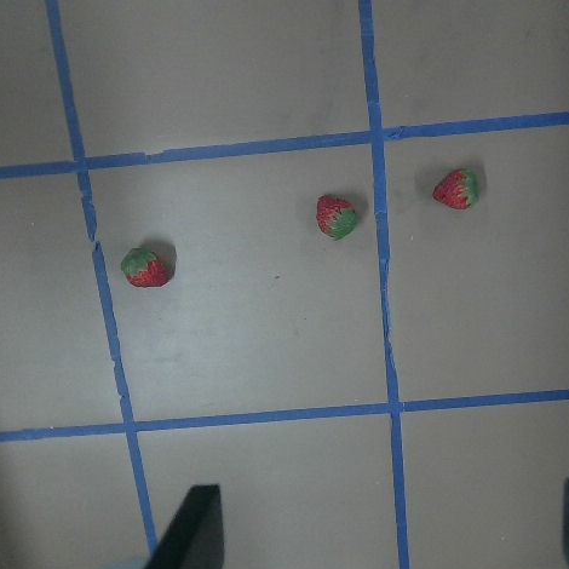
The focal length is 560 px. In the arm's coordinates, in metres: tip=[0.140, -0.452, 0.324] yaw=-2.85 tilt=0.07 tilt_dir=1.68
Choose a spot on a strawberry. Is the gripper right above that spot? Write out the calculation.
Strawberry: pixel (457, 190)
Going straight down, the gripper lands at: (369, 292)
Gap right in the image ≈ 0.069 m
Gap up in the image ≈ 0.085 m
Image right, in the arm's axes = (cos(yaw), sin(yaw)) = (cos(-2.85), sin(-2.85)) = (-0.958, -0.287)
Image up, in the arm's axes = (-sin(yaw), cos(yaw)) = (0.287, -0.958)
Move = gap right × image right + gap up × image up = 0.069 × (-0.958, -0.287) + 0.085 × (0.287, -0.958) = (-0.042, -0.101) m
New position = tip + move = (0.140, -0.452) + (-0.042, -0.101) = (0.098, -0.553) m
Length of the move = √((-0.042)² + (-0.101)²) = 0.109 m
Lined up (within 0.02 m)? 0.109 ≥ 0.02, so no
